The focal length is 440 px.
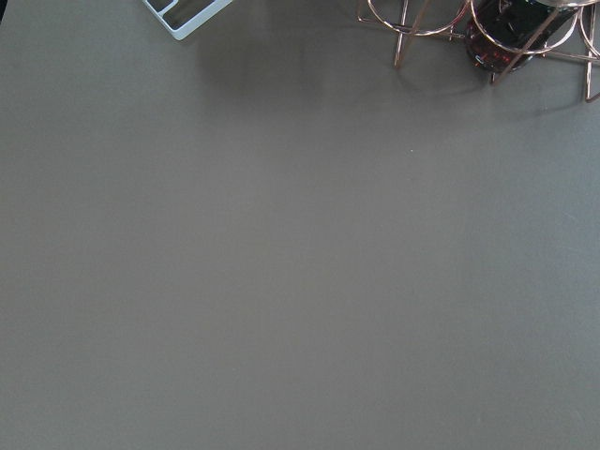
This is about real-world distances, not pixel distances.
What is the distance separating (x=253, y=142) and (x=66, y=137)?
0.174 m

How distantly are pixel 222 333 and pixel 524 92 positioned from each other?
0.349m

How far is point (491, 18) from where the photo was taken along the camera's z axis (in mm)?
347

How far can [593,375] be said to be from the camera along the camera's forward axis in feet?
1.180

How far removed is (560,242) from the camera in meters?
0.378

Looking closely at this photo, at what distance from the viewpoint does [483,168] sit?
0.390m

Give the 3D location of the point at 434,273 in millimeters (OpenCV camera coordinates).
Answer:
(115, 39, 376)

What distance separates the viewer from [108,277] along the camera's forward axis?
381 millimetres

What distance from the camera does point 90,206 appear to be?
0.391 m

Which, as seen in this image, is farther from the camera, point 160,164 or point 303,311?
point 160,164

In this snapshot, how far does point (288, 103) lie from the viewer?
404 millimetres

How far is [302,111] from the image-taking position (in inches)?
15.84

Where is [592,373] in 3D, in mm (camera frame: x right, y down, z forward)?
(242, 121, 360)

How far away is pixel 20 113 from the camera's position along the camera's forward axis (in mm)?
407

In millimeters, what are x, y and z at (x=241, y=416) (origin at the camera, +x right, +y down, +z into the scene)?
(-49, 156, 360)

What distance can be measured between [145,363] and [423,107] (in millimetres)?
333

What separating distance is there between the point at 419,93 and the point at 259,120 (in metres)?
0.150

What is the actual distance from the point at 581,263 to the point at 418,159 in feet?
0.543

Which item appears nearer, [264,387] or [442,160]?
[264,387]

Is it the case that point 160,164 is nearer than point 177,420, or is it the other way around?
point 177,420

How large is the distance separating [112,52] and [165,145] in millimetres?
109
